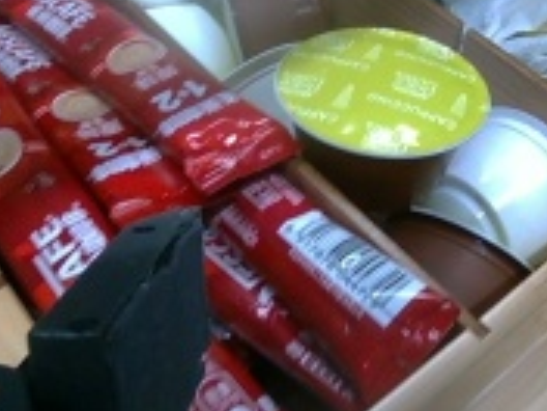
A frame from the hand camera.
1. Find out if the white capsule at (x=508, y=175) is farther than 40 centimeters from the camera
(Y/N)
N
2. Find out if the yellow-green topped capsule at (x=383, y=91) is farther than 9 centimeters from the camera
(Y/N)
Y
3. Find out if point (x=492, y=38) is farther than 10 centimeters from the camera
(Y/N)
Y
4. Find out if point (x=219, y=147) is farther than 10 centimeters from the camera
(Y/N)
Y
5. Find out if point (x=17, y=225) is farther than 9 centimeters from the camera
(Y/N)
Y
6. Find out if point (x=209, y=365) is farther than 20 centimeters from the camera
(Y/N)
N
